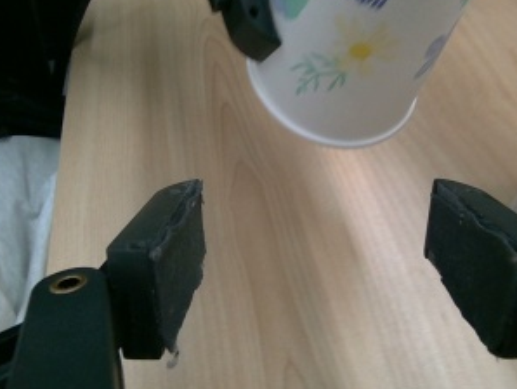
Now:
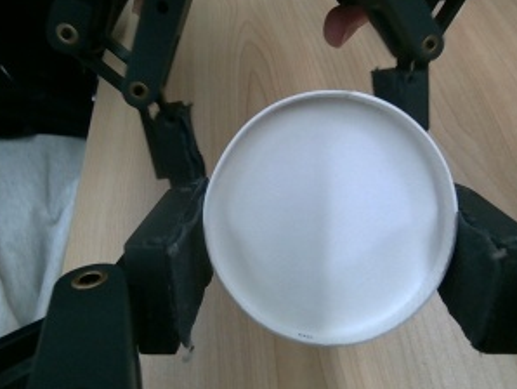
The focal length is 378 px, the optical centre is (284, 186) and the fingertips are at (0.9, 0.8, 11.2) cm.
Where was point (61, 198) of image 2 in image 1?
[41, 193]
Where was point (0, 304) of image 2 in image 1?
out of view
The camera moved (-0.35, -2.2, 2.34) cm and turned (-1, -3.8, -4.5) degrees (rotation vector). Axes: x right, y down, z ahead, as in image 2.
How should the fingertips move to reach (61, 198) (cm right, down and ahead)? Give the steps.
In image 1: (41, 193)
Lens distortion: small
Without the rotation = (41, 193) rotated by (1, 3.8, 4.5) degrees = (75, 169)
Shift in y = 169 - 198 = -29 px
Pixels from centre = 169 - 186 = -17 px
Depth = (focal length × move down - pixels from centre × move ahead) / shift = (378 × (-2.2) - (-17) × 2.34) / (-29) = (-831.6 - (-39.78)) / (-29) = -791.82 / (-29) = 27.3 cm
Right of the camera = (x - centre x) × depth / focal length = (61 - 284) × 27.3 / 378 = -16.1 cm
Down from the camera = (y - centre y) × depth / focal length = (198 - 186) × 27.3 / 378 = 0.9 cm
Offset = (right, down, depth) - fingertips = (-16.1, 0.9, 27.3) - (0.9, 0.8, 11.2) = (-17.0, 0.1, 16.1) cm
Between the fingers? no
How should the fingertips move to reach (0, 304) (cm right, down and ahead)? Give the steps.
In image 1: out of view, so can't triangulate
Depth ≈ 18.5 cm
Right of the camera ≈ -14.0 cm
Down from the camera ≈ 5.9 cm
Offset = (right, down, depth) - fingertips = (-14.0, 5.9, 18.5) - (0.9, 0.8, 11.2) = (-14.9, 5.1, 7.3) cm
Between the fingers? no
